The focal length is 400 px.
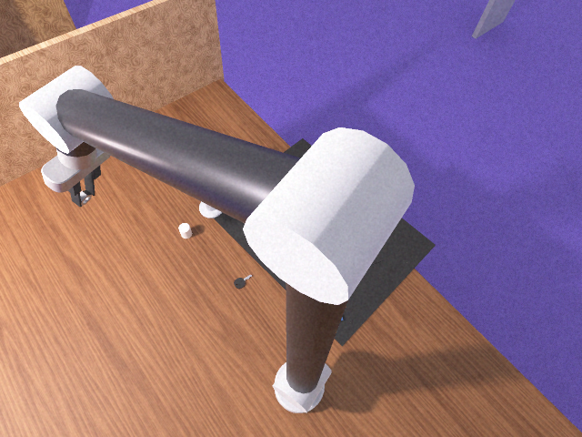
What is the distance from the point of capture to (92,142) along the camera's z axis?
44.5 cm

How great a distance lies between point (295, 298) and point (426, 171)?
204.9cm

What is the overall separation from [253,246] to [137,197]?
0.892m

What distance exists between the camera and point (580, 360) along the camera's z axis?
5.727 ft

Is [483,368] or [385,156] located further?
[483,368]

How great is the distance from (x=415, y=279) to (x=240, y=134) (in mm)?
645

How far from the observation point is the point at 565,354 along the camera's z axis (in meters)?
1.756

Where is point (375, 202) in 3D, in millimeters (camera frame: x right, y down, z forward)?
(50, -9, 236)

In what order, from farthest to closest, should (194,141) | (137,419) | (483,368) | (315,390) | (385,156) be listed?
(483,368)
(137,419)
(315,390)
(194,141)
(385,156)

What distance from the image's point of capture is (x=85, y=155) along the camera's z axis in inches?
23.20

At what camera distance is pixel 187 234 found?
100.0cm

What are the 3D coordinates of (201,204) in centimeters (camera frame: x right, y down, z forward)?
(-23.7, -3.7, 105.8)

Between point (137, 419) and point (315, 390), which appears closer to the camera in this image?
point (315, 390)

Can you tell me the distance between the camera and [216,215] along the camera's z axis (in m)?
1.045

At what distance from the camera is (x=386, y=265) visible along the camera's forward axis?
3.306 ft

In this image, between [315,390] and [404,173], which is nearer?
[404,173]

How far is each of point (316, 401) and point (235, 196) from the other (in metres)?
0.661

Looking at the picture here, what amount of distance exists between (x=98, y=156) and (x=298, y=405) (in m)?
0.557

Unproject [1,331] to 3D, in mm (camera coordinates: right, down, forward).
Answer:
(-637, 249, 880)

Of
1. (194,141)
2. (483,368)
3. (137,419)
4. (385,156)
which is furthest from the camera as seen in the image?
(483,368)

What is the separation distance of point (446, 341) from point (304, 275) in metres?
0.795

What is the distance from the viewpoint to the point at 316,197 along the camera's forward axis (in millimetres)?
227

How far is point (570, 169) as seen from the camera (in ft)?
7.491
